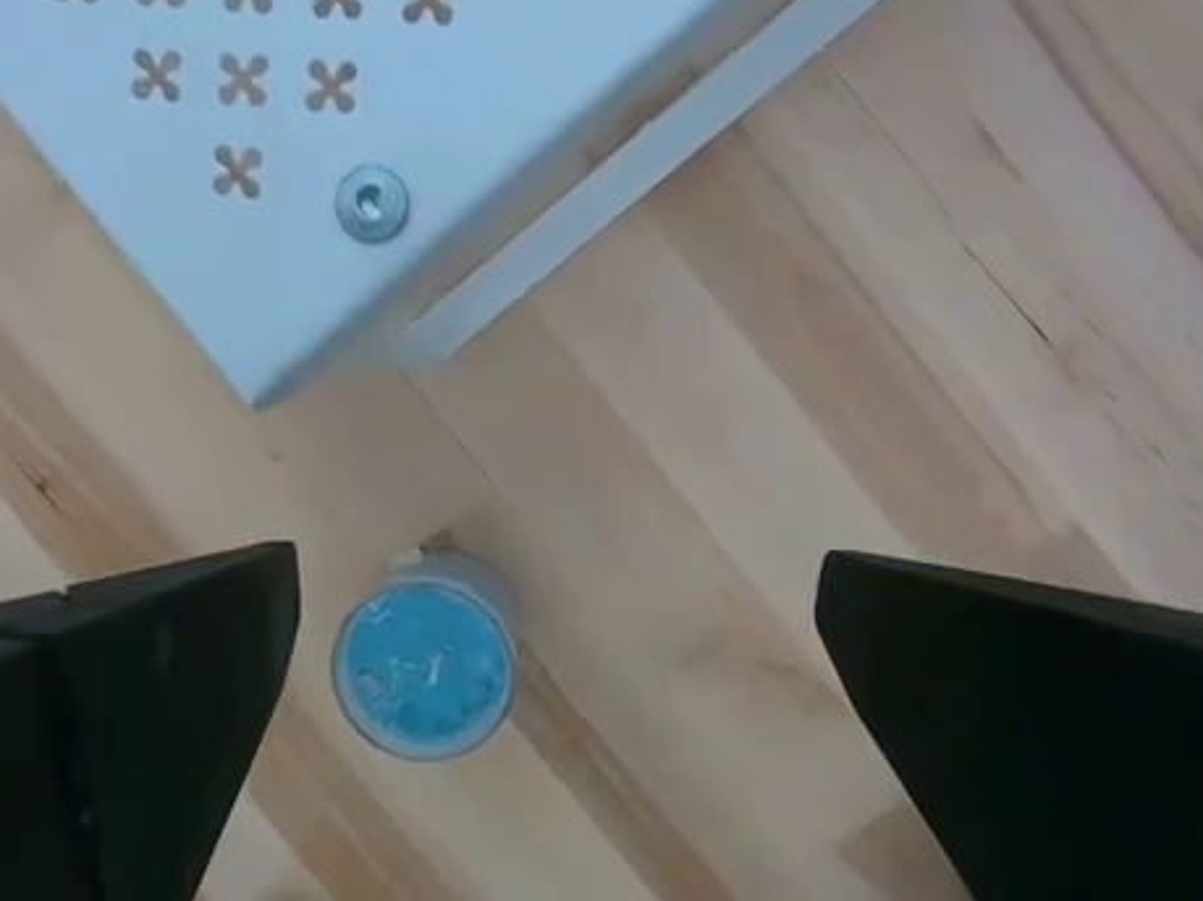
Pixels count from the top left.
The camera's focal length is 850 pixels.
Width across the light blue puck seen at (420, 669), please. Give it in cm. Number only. 5.0
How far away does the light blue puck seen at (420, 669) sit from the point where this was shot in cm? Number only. 23.8
